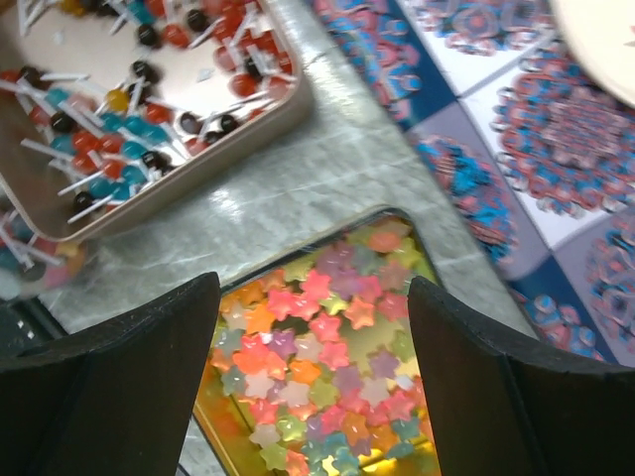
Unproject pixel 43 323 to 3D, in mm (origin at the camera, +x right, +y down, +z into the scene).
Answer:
(-219, 68, 299)

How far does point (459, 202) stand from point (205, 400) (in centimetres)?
20.9

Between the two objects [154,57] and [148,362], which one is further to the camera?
[154,57]

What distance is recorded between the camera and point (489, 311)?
0.269 meters

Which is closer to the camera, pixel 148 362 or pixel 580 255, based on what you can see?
pixel 148 362

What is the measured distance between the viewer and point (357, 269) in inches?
10.29

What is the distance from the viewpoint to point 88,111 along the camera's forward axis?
0.266 m

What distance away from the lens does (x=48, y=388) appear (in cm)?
6.0

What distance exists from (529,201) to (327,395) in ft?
0.623

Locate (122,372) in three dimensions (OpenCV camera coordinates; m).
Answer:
(-0.043, 0.029, 0.082)

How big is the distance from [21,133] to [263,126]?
16.8cm

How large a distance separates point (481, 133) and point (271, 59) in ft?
0.470

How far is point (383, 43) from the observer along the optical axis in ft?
0.790

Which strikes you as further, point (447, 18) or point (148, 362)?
point (447, 18)

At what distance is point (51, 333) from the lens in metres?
0.300

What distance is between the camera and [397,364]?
0.887 ft

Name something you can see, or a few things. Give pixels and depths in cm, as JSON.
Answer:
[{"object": "candies", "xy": [317, 367], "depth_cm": 27.5}]

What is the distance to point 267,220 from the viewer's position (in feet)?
0.896
